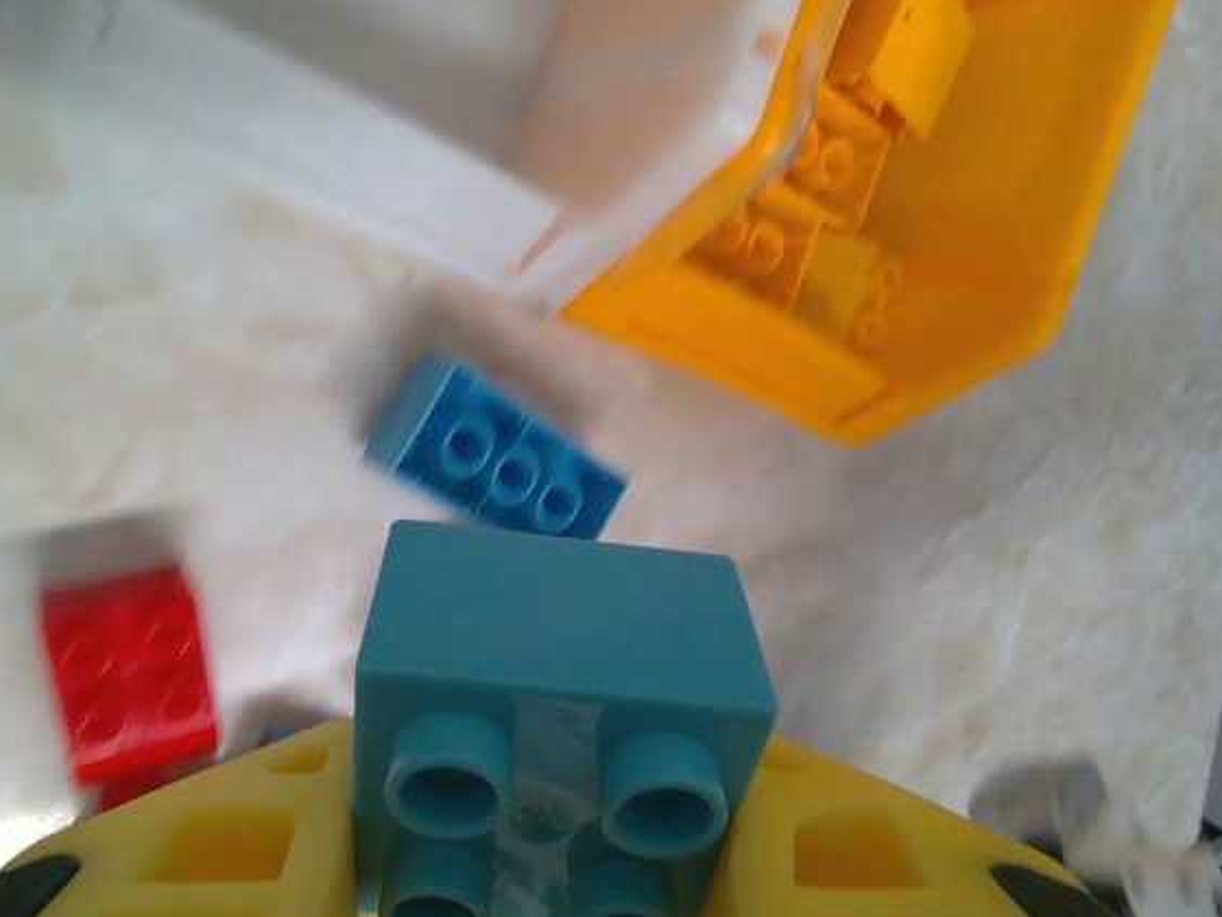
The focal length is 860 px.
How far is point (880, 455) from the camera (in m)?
0.322
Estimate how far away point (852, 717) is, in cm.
34.8
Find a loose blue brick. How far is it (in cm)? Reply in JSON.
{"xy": [496, 450], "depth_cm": 21.7}
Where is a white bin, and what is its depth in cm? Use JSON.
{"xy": [387, 167], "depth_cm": 16.9}
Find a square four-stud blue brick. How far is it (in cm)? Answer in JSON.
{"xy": [561, 658], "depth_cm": 6.6}
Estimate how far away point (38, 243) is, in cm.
17.5
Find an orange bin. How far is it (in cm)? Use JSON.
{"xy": [1065, 210], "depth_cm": 22.7}
